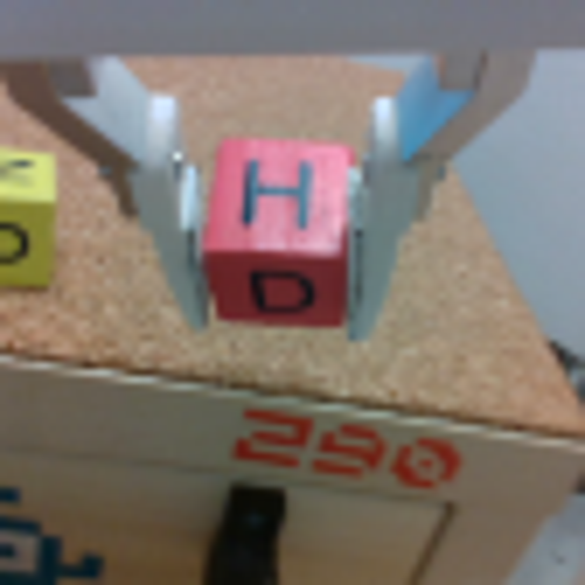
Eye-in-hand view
Locate a yellow block and estimate the distance from the camera (inches). Write none for anything that's not in the picture. (24, 226), 9.1 inches
From point (254, 372), how far is the dark handle located at (247, 532)? Write none for anything that's not in the picture. 2.4 inches.
What's the distance from my viewpoint to the drawer located at (351, 435)? Write none for anything that's not in the picture. 9.7 inches.
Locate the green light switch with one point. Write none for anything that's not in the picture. none
